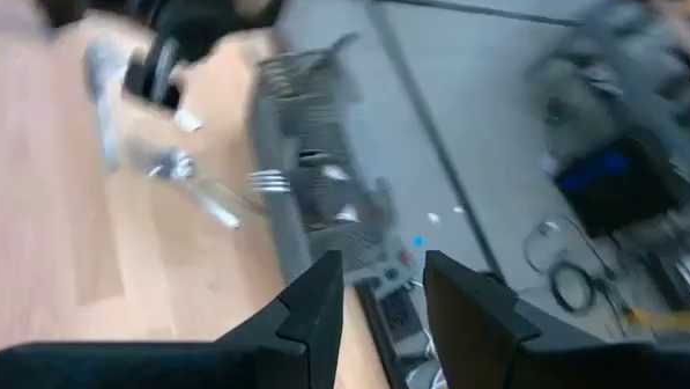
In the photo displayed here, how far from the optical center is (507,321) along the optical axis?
0.06 m

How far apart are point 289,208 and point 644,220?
6.971 feet

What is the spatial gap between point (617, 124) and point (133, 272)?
8.660ft

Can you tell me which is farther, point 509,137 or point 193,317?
point 509,137

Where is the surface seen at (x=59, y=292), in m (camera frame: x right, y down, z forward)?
(-0.332, 0.114, 0.429)

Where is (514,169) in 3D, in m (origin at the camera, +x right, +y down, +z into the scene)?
(0.980, -0.143, 2.137)

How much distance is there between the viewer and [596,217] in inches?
81.07

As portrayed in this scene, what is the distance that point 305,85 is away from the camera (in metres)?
0.53

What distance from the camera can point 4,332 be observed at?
0.40m

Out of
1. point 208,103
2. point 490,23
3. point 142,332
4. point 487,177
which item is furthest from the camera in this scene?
point 490,23

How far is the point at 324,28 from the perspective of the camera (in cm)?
205.9

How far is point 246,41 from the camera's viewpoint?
0.69 metres

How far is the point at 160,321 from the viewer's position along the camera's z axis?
0.46 metres

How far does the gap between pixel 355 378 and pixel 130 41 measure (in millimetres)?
627

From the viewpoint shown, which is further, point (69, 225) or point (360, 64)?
point (360, 64)

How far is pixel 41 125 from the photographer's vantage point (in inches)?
19.61

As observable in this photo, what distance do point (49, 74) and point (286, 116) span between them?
1.128 feet

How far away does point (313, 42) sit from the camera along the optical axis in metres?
1.98

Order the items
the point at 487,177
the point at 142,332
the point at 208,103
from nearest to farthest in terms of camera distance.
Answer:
the point at 142,332 < the point at 208,103 < the point at 487,177

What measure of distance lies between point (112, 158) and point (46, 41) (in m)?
0.22

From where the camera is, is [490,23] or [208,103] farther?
[490,23]

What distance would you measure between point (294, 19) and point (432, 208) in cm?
124.1

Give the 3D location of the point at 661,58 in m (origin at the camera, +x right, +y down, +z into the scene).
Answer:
(2.154, -0.924, 2.507)
